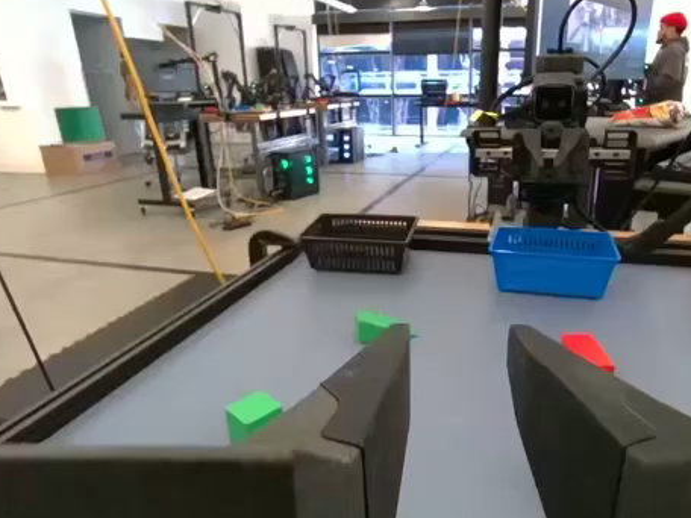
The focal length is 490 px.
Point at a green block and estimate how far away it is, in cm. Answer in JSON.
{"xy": [250, 412], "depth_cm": 34.1}
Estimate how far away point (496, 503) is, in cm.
30.4
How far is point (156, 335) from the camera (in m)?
0.480
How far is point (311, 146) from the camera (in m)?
5.255
